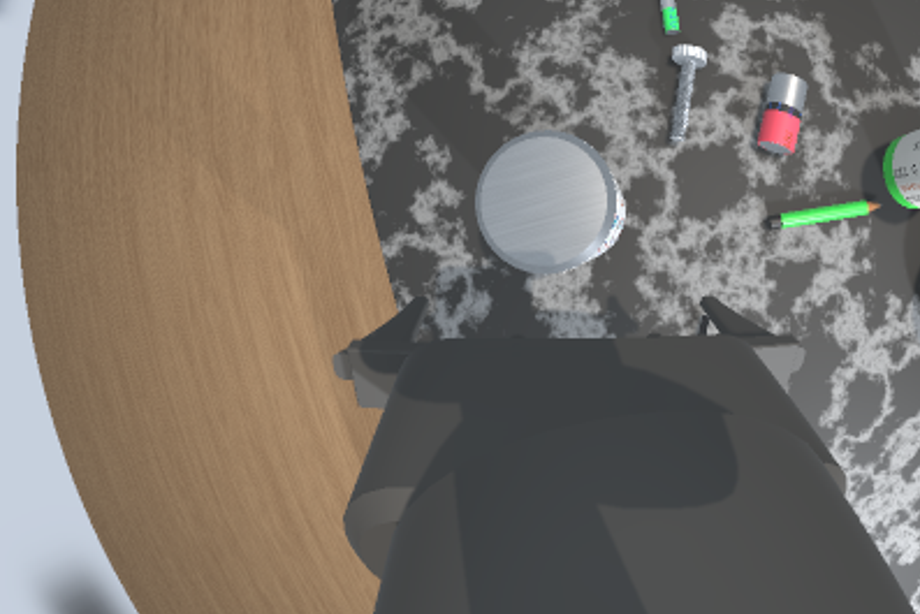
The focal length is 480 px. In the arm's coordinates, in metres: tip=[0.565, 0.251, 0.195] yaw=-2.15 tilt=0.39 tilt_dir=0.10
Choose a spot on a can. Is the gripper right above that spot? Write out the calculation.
Can: at (548, 202)
Spot straight below the gripper: (605, 268)
Offset right in the image ≈ -0.016 m
Offset up in the image ≈ 0.037 m
Image right, in the arm's axes = (cos(yaw), sin(yaw)) = (cos(-2.15), sin(-2.15)) = (-0.547, -0.837)
Image up, in the arm's axes = (-sin(yaw), cos(yaw)) = (0.837, -0.547)
Move = offset right × image right + offset up × image up = -0.016 × (-0.547, -0.837) + 0.037 × (0.837, -0.547) = (0.040, -0.007) m
Goal = tip + move = (0.565, 0.251) + (0.040, -0.007) = (0.605, 0.244) m
Distance to move = √(0.040² + (-0.007)²) = 0.041 m
Lined up (within 0.02 m)? 0.041 ≥ 0.02, so no
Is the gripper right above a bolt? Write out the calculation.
Bolt: at (689, 63)
Spot straight below the gripper: (605, 268)
Offset right in the image ≈ 0.061 m
Offset up in the image ≈ 0.139 m
Image right, in the arm's axes = (cos(yaw), sin(yaw)) = (cos(-2.15), sin(-2.15)) = (-0.547, -0.837)
Image up, in the arm's axes = (-sin(yaw), cos(yaw)) = (0.837, -0.547)
Move = offset right × image right + offset up × image up = 0.061 × (-0.547, -0.837) + 0.139 × (0.837, -0.547) = (0.083, -0.127) m
Goal = tip + move = (0.565, 0.251) + (0.083, -0.127) = (0.648, 0.124) m
Distance to move = √(0.083² + (-0.127)²) = 0.152 m
Lined up (within 0.02 m)? 0.152 ≥ 0.02, so no
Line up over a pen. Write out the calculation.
Pen: at (821, 214)
Spot straight below the gripper: (605, 268)
Offset right in the image ≈ 0.152 m
Offset up in the image ≈ 0.040 m
Image right, in the arm's axes = (cos(yaw), sin(yaw)) = (cos(-2.15), sin(-2.15)) = (-0.547, -0.837)
Image up, in the arm's axes = (-sin(yaw), cos(yaw)) = (0.837, -0.547)
Move = offset right × image right + offset up × image up = 0.152 × (-0.547, -0.837) + 0.040 × (0.837, -0.547) = (-0.050, -0.149) m
Goal = tip + move = (0.565, 0.251) + (-0.050, -0.149) = (0.515, 0.102) m
Distance to move = √((-0.050)² + (-0.149)²) = 0.157 m
Lined up already (within 0.02 m)? 0.157 ≥ 0.02, so no
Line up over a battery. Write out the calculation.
Battery: at (782, 114)
Spot straight below the gripper: (605, 268)
Offset right in the image ≈ 0.120 m
Offset up in the image ≈ 0.103 m
Image right, in the arm's axes = (cos(yaw), sin(yaw)) = (cos(-2.15), sin(-2.15)) = (-0.547, -0.837)
Image up, in the arm's axes = (-sin(yaw), cos(yaw)) = (0.837, -0.547)
Move = offset right × image right + offset up × image up = 0.120 × (-0.547, -0.837) + 0.103 × (0.837, -0.547) = (0.021, -0.157) m
Goal = tip + move = (0.565, 0.251) + (0.021, -0.157) = (0.586, 0.094) m
Distance to move = √(0.021² + (-0.157)²) = 0.158 m
Lined up already (within 0.02 m)? 0.158 ≥ 0.02, so no
